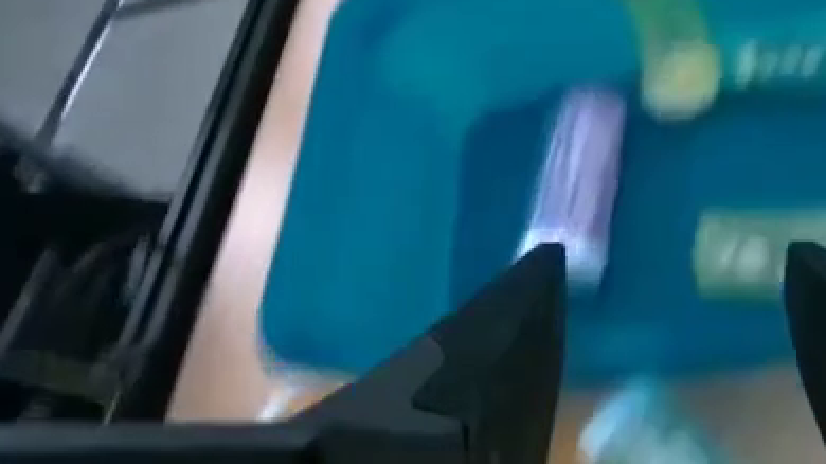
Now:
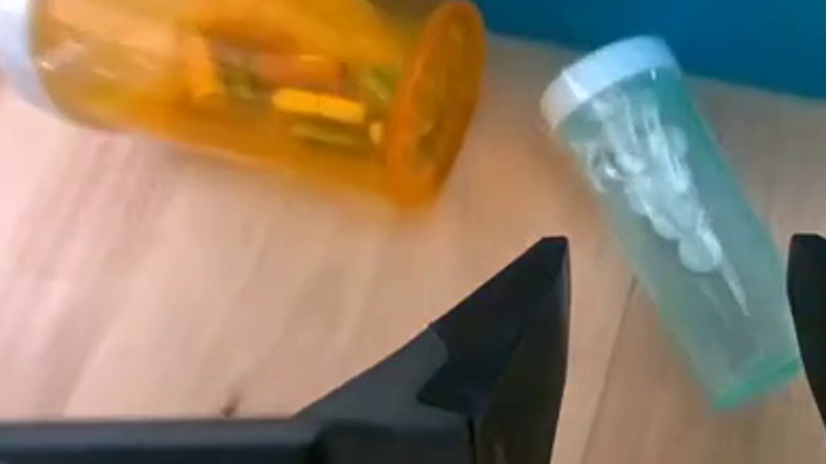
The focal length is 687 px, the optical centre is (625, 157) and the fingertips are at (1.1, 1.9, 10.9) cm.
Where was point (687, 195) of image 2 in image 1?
out of view
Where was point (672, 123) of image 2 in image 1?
[673, 430]
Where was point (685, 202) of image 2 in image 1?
out of view
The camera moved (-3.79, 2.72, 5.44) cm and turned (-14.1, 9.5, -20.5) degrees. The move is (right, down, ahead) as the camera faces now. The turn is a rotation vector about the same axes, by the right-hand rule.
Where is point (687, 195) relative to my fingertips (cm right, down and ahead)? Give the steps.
Match in image 1: out of view, so can't triangulate
Depth ≈ 12.1 cm
Right of the camera = (x - centre x) · depth / focal length = (687 - 625) · 12.1 / 687 = 1.1 cm
Down from the camera = (y - centre y) · depth / focal length = (195 - 157) · 12.1 / 687 = 0.7 cm
Offset = (right, down, depth) - fingertips = (1.1, 0.7, 12.1) - (1.1, 1.9, 10.9) = (0.0, -1.2, 1.2) cm
Would closing now pinch that exact spot? no
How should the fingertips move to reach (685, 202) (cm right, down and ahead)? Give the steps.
Match in image 1: out of view, so can't triangulate
Depth ≈ 12.1 cm
Right of the camera = (x - centre x) · depth / focal length = (685 - 625) · 12.1 / 687 = 1.1 cm
Down from the camera = (y - centre y) · depth / focal length = (202 - 157) · 12.1 / 687 = 0.8 cm
Offset = (right, down, depth) - fingertips = (1.1, 0.8, 12.1) - (1.1, 1.9, 10.9) = (0.0, -1.1, 1.2) cm
Would closing now pinch that exact spot? maybe
